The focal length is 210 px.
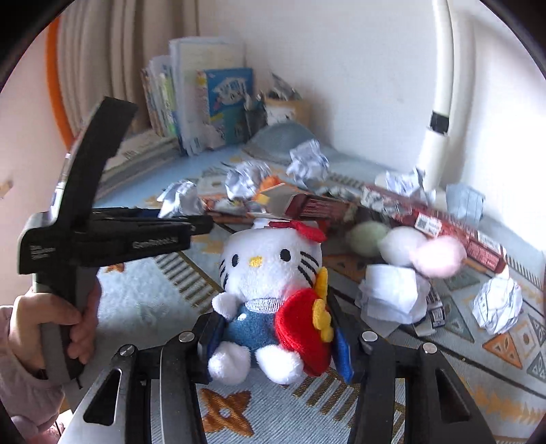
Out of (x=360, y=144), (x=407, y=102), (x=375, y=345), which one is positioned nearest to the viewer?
(x=375, y=345)

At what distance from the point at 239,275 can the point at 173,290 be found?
3.59 inches

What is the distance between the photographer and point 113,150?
83 mm

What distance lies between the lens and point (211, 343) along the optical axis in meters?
0.074

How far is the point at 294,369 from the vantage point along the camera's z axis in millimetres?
67

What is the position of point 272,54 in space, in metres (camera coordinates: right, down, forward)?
(-0.003, -0.445, 0.380)

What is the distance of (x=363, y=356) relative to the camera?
6.5 centimetres

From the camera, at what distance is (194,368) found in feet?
0.207

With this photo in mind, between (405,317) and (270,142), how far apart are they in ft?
1.285

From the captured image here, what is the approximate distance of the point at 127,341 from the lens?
115mm

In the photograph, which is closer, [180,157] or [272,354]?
[272,354]

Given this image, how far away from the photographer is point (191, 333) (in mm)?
77

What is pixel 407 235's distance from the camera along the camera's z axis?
0.433ft

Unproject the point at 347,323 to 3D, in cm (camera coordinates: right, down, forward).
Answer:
(3.2, 3.9, 8.3)

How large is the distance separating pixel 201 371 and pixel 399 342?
0.122 meters

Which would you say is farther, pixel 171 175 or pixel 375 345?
pixel 171 175

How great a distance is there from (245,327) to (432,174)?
1.101 ft
